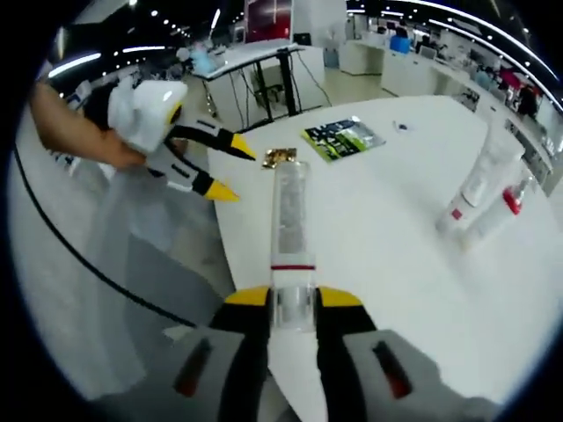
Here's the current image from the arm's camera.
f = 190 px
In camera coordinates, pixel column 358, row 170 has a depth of 12 in.
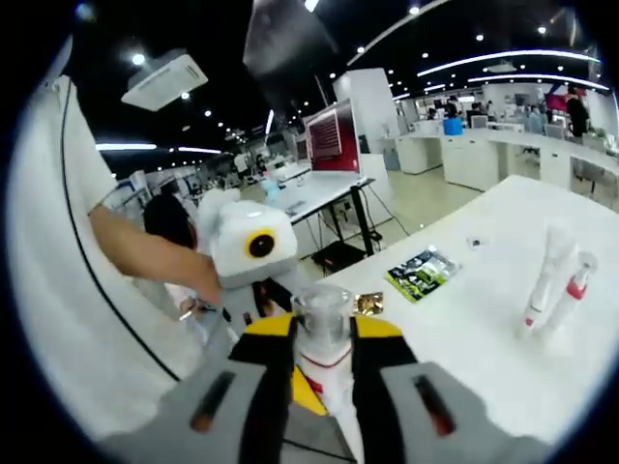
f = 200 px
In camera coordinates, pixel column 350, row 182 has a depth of 22 in.
